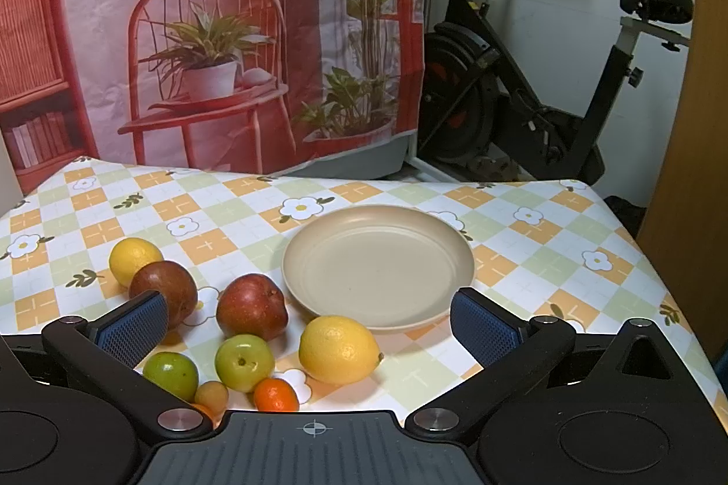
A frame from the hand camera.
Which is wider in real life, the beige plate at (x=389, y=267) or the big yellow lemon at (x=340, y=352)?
the beige plate
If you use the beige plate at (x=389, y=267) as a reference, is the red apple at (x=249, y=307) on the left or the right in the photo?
left
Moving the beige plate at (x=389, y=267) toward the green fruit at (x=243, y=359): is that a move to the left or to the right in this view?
left
